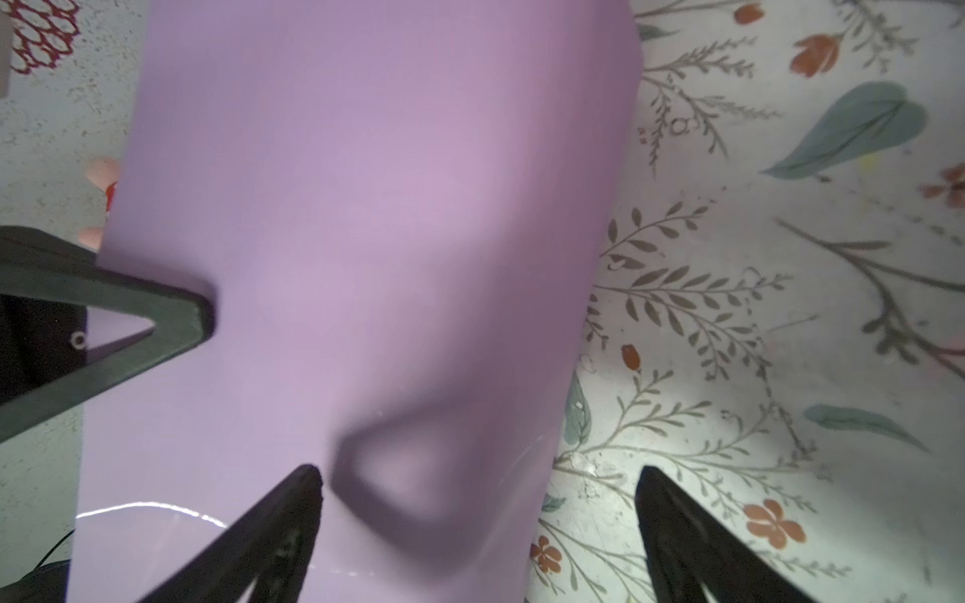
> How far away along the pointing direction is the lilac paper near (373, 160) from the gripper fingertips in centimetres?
Roughly 3cm.
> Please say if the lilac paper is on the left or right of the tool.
Left.
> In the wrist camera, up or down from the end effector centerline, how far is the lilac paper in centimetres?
8cm up.
